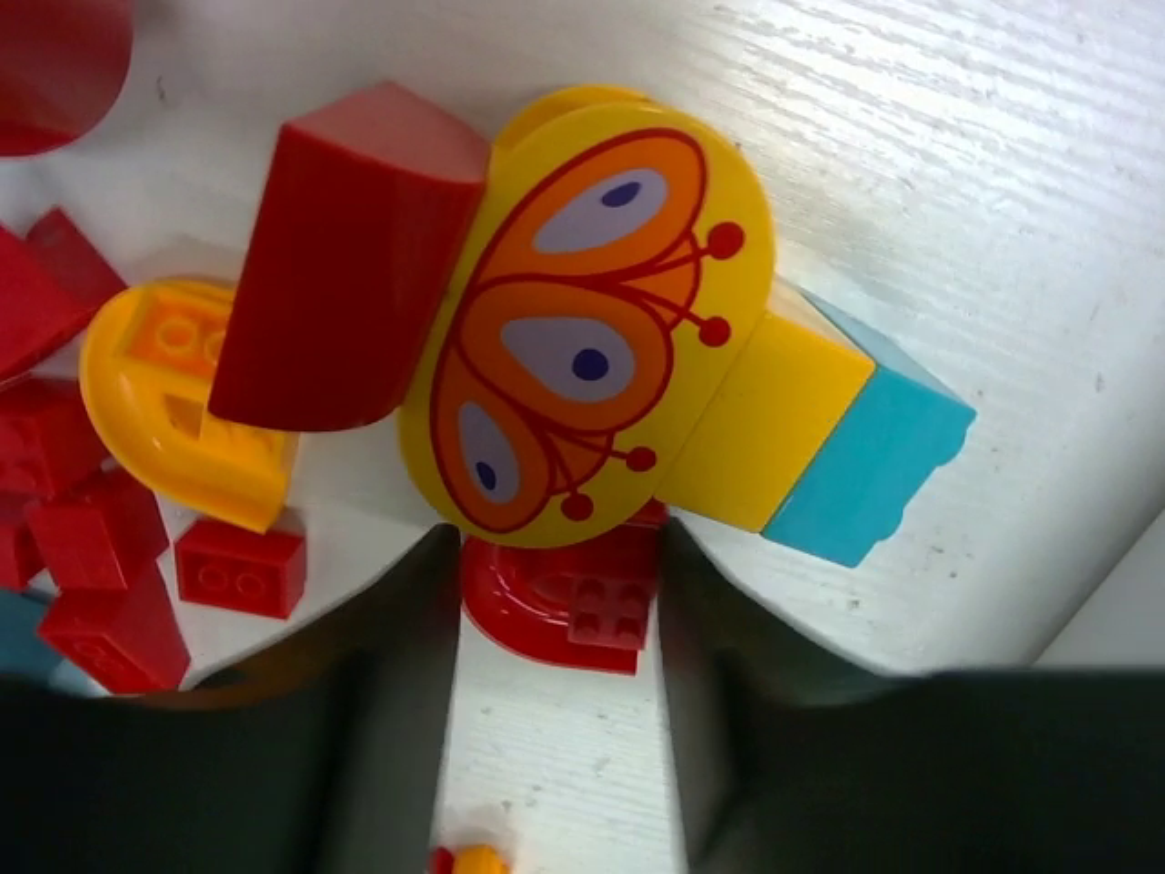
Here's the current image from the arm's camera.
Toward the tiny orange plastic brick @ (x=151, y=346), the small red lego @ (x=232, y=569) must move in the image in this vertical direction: up.
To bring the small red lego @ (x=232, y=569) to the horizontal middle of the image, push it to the right.
